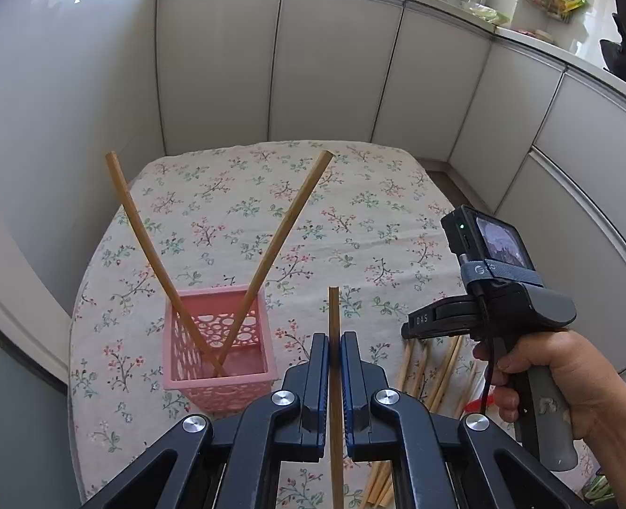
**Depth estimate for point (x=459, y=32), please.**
73.7 cm

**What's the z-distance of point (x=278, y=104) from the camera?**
91.7 cm

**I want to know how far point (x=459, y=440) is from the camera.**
5.8 cm

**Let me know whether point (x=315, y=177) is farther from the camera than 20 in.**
Nope

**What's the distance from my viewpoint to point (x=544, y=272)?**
72.0 cm

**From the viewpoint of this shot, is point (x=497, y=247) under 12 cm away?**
Nope

